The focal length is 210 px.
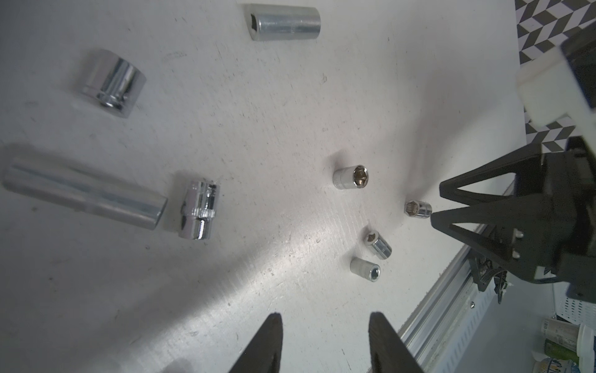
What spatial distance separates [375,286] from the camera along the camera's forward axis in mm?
201

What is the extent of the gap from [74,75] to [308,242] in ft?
0.488

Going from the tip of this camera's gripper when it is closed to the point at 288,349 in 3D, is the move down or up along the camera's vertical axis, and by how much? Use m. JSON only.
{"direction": "down", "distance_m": 0.056}

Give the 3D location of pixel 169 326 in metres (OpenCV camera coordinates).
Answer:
(-0.078, 0.067, 0.114)

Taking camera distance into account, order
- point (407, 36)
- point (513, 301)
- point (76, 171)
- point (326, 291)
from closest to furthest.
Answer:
point (76, 171)
point (326, 291)
point (407, 36)
point (513, 301)

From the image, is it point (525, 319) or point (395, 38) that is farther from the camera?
point (525, 319)

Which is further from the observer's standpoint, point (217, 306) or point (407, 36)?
point (407, 36)

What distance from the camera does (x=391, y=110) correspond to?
0.675ft

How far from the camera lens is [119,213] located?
3.59 inches

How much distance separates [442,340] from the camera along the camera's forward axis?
0.263 metres

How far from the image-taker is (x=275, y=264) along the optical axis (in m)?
0.146

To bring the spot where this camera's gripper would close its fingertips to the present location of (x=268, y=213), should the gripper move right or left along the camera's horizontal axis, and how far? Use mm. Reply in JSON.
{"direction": "left", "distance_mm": 29}

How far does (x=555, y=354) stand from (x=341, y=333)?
614mm

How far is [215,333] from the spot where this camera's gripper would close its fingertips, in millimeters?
71

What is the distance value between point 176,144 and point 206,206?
0.036m

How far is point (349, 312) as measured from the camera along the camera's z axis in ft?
0.605

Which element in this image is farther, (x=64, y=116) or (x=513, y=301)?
(x=513, y=301)

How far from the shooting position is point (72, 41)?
0.302ft

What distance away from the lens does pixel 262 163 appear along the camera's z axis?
13.8 centimetres

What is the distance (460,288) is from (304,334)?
0.811 feet

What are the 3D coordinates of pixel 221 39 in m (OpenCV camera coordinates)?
(-0.052, -0.086, 0.123)

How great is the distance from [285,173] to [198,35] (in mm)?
89

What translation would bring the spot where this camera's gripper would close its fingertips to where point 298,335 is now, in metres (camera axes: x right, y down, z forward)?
(-0.009, 0.049, 0.063)

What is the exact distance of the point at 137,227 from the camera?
0.105m

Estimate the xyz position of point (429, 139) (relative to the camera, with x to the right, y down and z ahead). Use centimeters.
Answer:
(13.8, -6.1, 24.3)

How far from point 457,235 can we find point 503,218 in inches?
1.75

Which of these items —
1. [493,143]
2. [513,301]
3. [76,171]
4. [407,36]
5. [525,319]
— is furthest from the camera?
[525,319]
